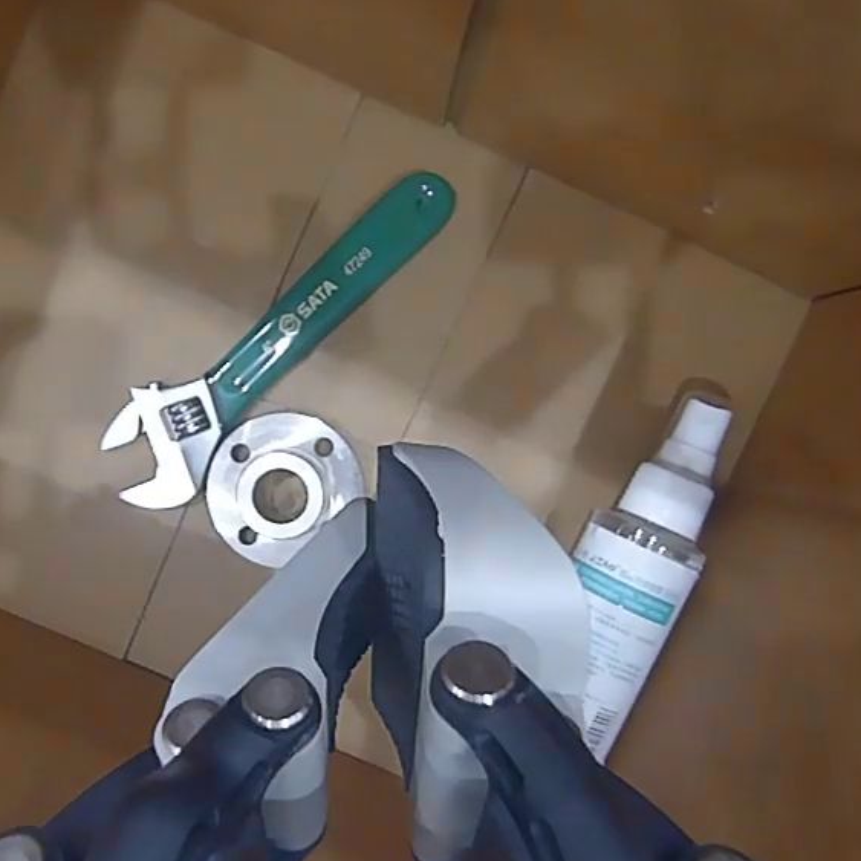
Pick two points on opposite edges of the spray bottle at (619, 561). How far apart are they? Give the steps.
Physical size: about 3.8 cm
Opposite edges: (578, 540), (687, 596)
Size in the image = sqrt((687 - 578)^2 + (596 - 540)^2) = 123 px
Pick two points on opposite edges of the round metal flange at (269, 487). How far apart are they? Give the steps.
Physical size: about 5.5 cm
Opposite edges: (218, 533), (334, 431)
Size in the image = sqrt((334 - 218)^2 + (533 - 431)^2) = 154 px
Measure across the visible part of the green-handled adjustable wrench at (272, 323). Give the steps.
Physical size: about 13.0 cm
Opposite edges: (153, 452), (411, 174)
Size in the image = sqrt((411 - 153)^2 + (452 - 174)^2) = 379 px
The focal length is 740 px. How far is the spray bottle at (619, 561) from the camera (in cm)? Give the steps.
Depth = focal length * physical size / size in the image = 740 * 3.8 / 123 = 22.9 cm
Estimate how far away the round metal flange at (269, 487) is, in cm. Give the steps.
Depth = focal length * physical size / size in the image = 740 * 5.5 / 154 = 26.4 cm
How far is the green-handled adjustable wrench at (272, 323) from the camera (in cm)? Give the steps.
Depth = focal length * physical size / size in the image = 740 * 13.0 / 379 = 25.4 cm
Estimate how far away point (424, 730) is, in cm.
8.8
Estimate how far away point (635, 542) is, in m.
0.229
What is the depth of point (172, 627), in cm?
27.4
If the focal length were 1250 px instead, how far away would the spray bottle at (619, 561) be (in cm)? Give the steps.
Depth = focal length * physical size / size in the image = 1250 * 3.8 / 123 = 38.6 cm
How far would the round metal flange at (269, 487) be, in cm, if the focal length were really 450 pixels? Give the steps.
Depth = focal length * physical size / size in the image = 450 * 5.5 / 154 = 16.1 cm
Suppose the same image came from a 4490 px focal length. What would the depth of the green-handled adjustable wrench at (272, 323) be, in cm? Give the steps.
Depth = focal length * physical size / size in the image = 4490 * 13.0 / 379 = 154.0 cm
